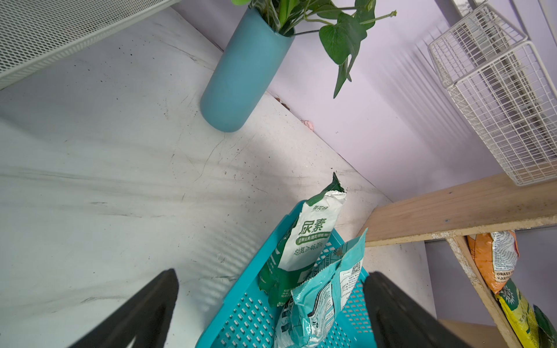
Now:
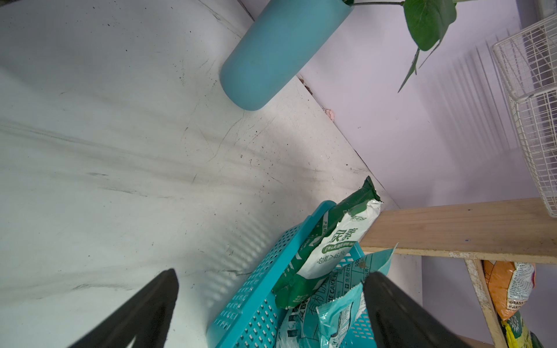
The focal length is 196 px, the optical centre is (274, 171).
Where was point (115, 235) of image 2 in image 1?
[115, 253]
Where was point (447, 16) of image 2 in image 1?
[357, 35]
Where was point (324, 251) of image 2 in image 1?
[298, 243]
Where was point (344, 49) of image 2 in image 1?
[308, 67]
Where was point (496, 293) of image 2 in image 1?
[483, 267]
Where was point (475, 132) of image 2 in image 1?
[441, 120]
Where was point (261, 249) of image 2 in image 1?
[251, 254]
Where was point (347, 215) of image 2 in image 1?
[306, 205]
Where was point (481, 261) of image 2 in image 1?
[464, 238]
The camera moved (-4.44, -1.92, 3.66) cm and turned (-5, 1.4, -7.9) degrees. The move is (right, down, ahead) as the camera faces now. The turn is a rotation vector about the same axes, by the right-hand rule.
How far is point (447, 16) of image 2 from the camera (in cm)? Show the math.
In image 1: (357, 35)
Lens distortion: small, but non-square pixels can throw off triangulation
Depth ≈ 17.1 cm
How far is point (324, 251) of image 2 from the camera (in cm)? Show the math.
In image 1: (298, 243)
Lens distortion: small
Without the rotation = (298, 243) rotated by (5, -1.4, 7.9) degrees = (284, 226)
Shift in x = 284 - 324 = -40 px
Pixels from centre = 284 - 274 = 10 px
Depth = (focal length · move right - pixels from centre · move ahead) / shift = (196 · (-4.44) - 10 · 3.66) / (-40) = (-870.24 - 36.6) / (-40) = -906.84 / (-40) = 22.7 cm
